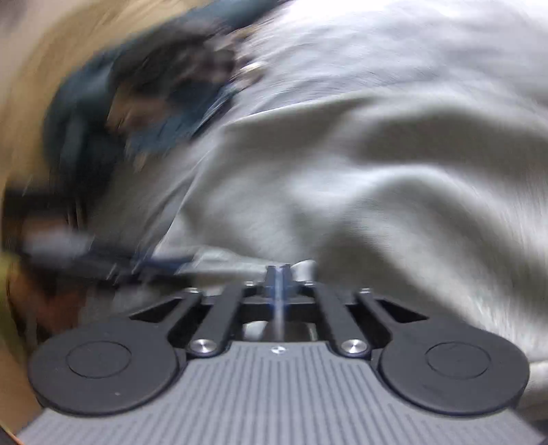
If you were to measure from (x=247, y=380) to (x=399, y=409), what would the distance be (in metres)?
0.04

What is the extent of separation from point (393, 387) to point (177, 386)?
0.161 ft

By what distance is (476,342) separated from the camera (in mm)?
50

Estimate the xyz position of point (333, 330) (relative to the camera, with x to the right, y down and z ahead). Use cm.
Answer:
(1.5, 3.4, 6.8)

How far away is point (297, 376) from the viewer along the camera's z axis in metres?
0.05

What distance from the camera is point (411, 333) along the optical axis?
6.2cm

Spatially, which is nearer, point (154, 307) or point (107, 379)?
point (107, 379)

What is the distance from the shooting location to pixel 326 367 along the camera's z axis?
0.175ft

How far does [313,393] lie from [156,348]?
0.04m

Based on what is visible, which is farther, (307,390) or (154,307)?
(154,307)

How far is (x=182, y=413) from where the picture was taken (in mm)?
39

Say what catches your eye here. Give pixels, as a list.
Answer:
- sweatshirt (377, 192)

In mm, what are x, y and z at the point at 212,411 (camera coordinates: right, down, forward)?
(-14, 42, 41)

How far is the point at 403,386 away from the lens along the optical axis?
4.3 centimetres

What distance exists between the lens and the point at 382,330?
68 millimetres

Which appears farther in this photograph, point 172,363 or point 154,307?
point 154,307

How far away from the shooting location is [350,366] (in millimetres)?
53

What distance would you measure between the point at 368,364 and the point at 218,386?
3.7cm
